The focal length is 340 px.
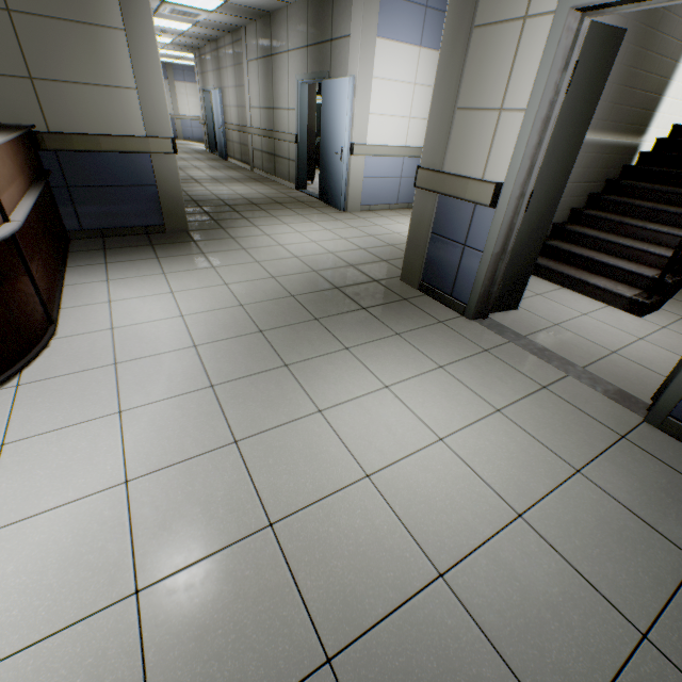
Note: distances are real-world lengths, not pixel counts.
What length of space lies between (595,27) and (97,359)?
3874 millimetres

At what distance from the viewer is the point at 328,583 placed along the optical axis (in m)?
1.28

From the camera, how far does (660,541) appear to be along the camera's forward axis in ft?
4.92

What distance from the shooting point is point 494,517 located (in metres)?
1.54

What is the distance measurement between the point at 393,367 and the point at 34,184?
11.8ft

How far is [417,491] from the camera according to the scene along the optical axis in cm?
162

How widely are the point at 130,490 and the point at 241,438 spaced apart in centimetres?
53

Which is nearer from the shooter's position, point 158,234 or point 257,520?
point 257,520

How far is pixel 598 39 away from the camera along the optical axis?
7.26ft

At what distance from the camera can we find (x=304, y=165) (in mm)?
7883

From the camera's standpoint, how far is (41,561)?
4.17 ft

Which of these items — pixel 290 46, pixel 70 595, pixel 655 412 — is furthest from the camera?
pixel 290 46

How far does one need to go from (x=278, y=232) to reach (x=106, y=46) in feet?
8.55

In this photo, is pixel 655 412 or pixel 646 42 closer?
pixel 655 412

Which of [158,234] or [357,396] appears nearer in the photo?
[357,396]

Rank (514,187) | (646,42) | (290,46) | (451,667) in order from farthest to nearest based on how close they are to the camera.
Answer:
(290,46), (646,42), (514,187), (451,667)

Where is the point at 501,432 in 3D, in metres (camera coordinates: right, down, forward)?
(0.94, 0.53, 1.99)

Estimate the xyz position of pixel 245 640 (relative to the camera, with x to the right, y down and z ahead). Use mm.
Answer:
(-313, 985, 1120)

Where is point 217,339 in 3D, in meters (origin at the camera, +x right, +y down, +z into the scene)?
(-0.94, -0.01, 2.59)

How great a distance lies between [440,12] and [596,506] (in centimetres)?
741

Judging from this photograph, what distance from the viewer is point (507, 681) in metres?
1.08

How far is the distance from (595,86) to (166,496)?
3653mm

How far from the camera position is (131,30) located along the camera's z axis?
3584mm
